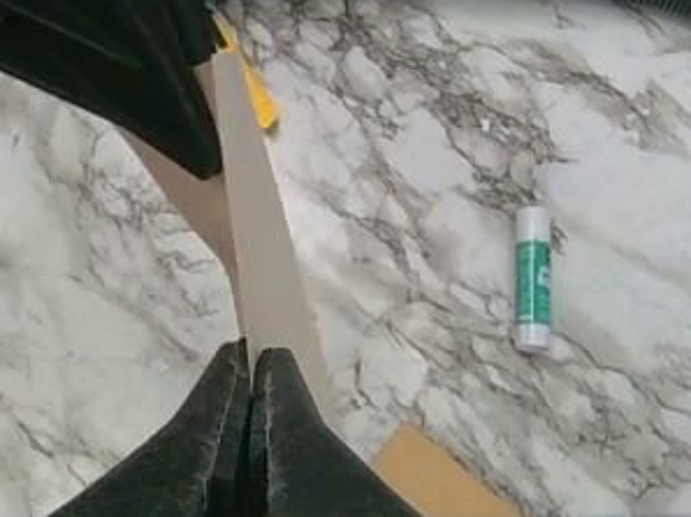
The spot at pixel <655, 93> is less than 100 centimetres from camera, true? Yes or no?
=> Yes.
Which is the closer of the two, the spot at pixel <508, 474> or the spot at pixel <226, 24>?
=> The spot at pixel <508, 474>.
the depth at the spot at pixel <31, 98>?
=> 59.9 centimetres.
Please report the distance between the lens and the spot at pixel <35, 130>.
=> 59.1 centimetres.
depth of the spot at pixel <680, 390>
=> 51.0 centimetres.
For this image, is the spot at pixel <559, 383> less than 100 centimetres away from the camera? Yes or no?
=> Yes.
